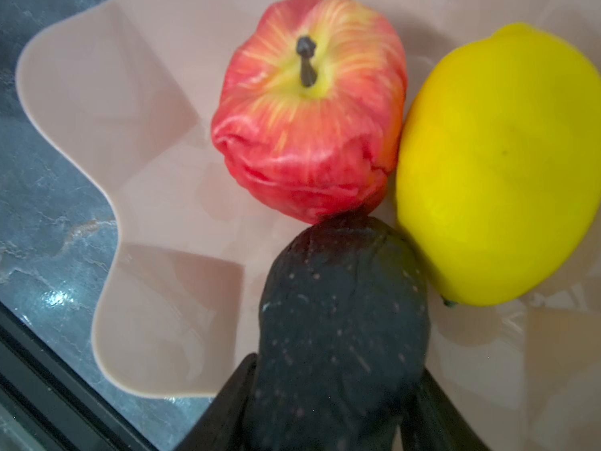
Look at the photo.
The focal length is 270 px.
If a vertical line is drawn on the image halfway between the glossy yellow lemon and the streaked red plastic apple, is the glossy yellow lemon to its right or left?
right
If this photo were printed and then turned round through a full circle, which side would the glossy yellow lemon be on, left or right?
right
